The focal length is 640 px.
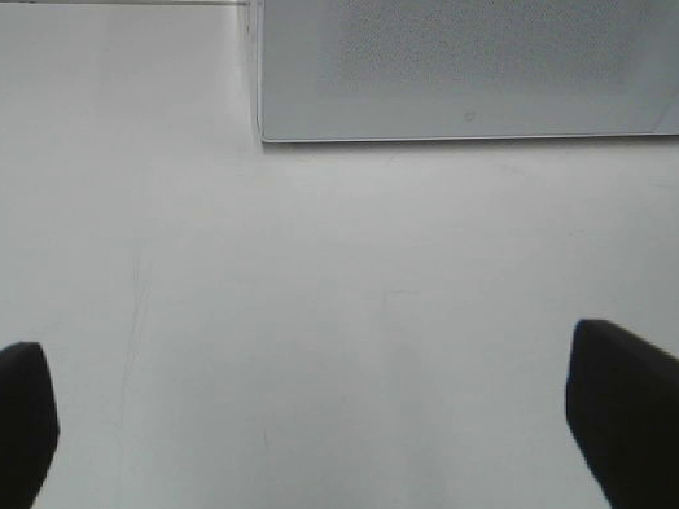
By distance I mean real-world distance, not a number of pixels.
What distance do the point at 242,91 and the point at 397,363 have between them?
0.31m

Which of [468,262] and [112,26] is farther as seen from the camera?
[112,26]

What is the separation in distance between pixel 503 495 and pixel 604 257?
213 millimetres

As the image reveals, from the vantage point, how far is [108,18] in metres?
0.65

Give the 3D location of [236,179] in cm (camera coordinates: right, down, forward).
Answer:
(-8.4, -6.1, 51.7)

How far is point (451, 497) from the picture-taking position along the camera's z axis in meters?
0.38

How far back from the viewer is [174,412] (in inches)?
15.37

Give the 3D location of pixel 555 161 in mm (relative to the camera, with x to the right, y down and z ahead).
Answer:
(189, -82, 568)

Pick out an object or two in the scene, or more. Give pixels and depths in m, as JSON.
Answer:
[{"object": "table", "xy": [292, 302], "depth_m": 0.448}]

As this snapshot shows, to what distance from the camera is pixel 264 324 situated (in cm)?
43.5

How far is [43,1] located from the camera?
65.3cm

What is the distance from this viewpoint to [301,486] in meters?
0.37

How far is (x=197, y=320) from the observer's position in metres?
0.43

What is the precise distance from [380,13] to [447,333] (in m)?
0.23

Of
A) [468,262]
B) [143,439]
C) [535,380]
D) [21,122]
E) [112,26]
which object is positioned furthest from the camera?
[112,26]

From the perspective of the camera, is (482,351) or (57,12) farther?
(57,12)

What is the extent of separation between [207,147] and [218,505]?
0.29 meters

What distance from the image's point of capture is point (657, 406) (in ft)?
0.32
